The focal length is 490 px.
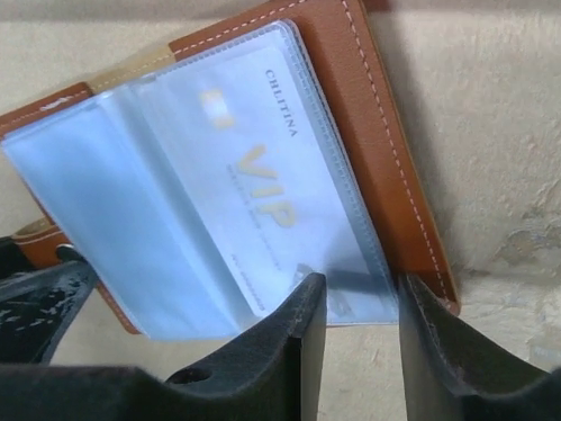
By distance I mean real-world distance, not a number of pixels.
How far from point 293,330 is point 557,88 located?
8.5 cm

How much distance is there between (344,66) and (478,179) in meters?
0.048

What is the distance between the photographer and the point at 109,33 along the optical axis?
0.537ft

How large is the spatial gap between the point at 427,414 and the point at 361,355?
10.8 centimetres

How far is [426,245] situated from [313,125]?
1.88 inches

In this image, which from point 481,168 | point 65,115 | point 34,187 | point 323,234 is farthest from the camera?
point 34,187

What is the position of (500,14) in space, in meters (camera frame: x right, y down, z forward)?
(0.051, -0.046, 0.109)

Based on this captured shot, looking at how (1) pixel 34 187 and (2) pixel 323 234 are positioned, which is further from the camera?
(1) pixel 34 187

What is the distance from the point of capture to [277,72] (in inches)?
5.24

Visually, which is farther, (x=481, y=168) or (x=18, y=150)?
(x=18, y=150)

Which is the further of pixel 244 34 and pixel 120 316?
pixel 120 316

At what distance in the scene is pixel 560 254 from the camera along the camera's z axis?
0.425ft

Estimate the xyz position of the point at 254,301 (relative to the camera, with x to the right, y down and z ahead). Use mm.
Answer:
(-9, 32, 177)

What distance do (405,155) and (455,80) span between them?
2.3 cm

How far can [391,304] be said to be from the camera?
0.503 feet

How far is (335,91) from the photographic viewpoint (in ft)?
0.429

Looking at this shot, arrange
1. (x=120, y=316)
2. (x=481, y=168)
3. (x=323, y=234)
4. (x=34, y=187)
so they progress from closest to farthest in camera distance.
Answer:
(x=481, y=168) < (x=323, y=234) < (x=34, y=187) < (x=120, y=316)

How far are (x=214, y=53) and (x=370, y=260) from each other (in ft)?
0.242

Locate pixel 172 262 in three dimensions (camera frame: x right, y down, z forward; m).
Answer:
(-0.038, 0.019, 0.185)

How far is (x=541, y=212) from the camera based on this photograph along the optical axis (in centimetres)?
12.6

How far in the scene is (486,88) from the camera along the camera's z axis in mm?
118

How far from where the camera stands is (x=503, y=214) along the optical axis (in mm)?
132

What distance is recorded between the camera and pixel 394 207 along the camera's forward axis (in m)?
0.139
